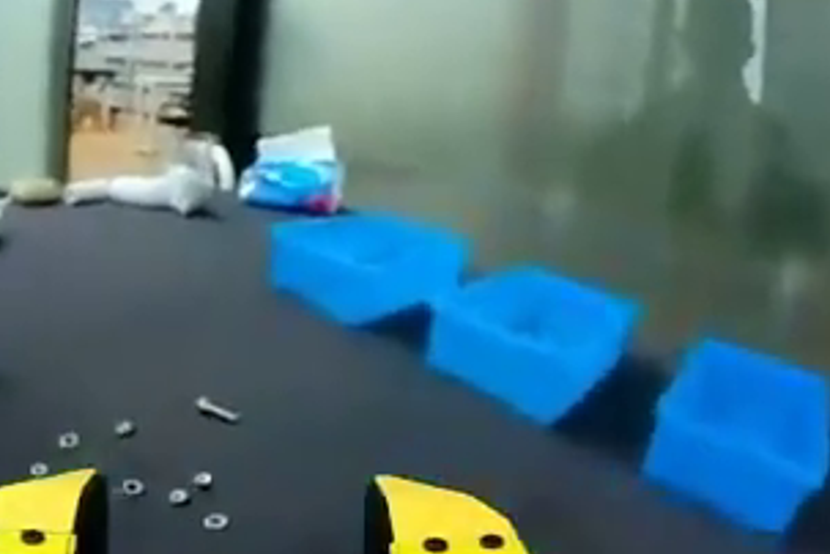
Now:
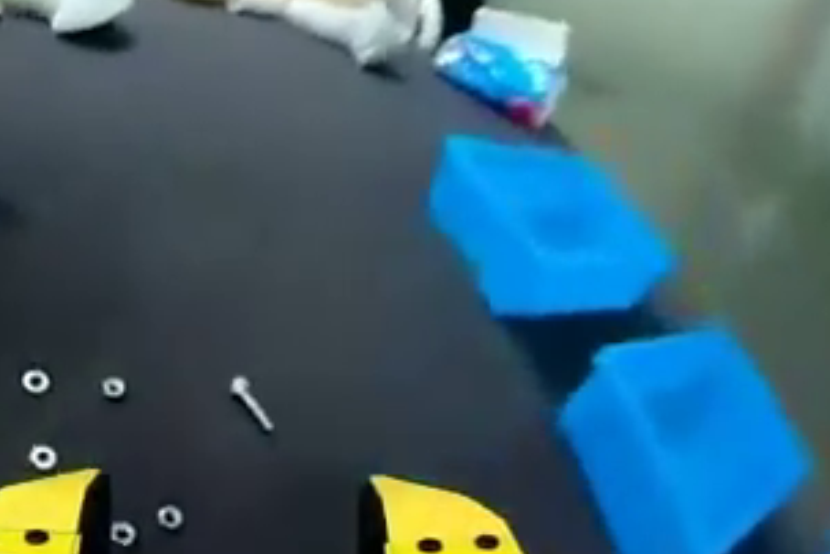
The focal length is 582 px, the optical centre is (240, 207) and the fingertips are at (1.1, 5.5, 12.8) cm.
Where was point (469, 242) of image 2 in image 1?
[313, 290]
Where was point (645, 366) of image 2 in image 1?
[476, 299]
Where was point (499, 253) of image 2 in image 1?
[338, 283]
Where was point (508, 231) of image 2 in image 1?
[337, 264]
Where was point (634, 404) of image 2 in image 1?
[481, 323]
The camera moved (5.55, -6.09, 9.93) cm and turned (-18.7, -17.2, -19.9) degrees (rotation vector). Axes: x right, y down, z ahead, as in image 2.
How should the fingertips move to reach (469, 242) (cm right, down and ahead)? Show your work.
In image 1: (313, 290)
Lens distortion: small
Without the rotation = (313, 290) rotated by (18.7, 17.2, 19.9) degrees = (499, 154)
Shift in y = 154 - 242 = -88 px
Pixels from centre = 154 - 207 = -53 px
Depth = (focal length × move down - pixels from centre × move ahead) / shift = (582 × (-6.09) - (-53) × 9.93) / (-88) = (-3544.38 - (-526.29)) / (-88) = -3018.09 / (-88) = 34.3 cm
Right of the camera ≈ 14.3 cm
Down from the camera ≈ 2.2 cm
From the fingertips = (right, down, depth) - fingertips = (14.3, 2.2, 34.3) - (1.1, 5.5, 12.8) = (13.2, -3.3, 21.5) cm
If I closed now, would that point be between the fingertips? no
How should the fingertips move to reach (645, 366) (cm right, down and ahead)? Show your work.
In image 1: (476, 299)
Lens distortion: too large to triangulate
Estimated depth ≈ 25.4 cm
Right of the camera ≈ 22.2 cm
Down from the camera ≈ 8.7 cm
From the fingertips = (right, down, depth) - fingertips = (22.2, 8.7, 25.4) - (1.1, 5.5, 12.8) = (21.1, 3.2, 12.6) cm
If I closed now, would that point be between the fingertips? no
